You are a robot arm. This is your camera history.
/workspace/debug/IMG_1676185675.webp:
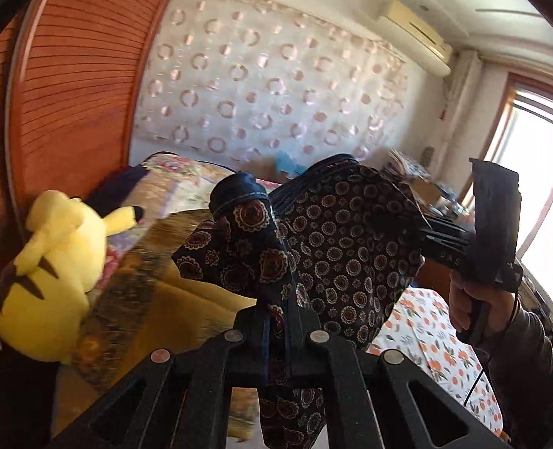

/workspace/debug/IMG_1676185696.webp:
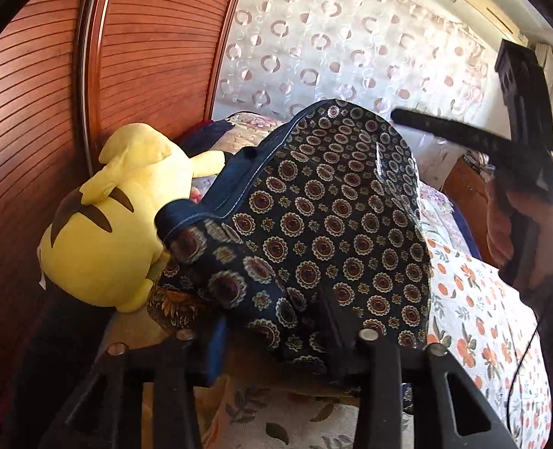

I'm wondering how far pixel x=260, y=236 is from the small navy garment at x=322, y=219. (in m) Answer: 0.04
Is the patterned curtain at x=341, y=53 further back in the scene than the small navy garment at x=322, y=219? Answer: yes
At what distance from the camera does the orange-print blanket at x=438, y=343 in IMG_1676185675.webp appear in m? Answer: 0.35
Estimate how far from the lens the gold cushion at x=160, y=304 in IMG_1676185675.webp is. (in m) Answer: 0.19
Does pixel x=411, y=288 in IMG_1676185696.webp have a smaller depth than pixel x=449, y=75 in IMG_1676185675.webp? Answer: yes
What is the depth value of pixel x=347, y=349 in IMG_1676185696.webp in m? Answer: 0.07
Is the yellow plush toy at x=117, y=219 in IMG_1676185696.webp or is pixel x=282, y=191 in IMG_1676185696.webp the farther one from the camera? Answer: yellow plush toy at x=117, y=219 in IMG_1676185696.webp
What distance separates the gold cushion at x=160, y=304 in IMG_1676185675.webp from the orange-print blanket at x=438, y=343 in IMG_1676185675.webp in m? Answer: 0.48
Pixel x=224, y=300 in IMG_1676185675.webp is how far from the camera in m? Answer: 0.21
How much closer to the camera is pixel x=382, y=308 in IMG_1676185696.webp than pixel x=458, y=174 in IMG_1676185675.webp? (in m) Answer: 1.47
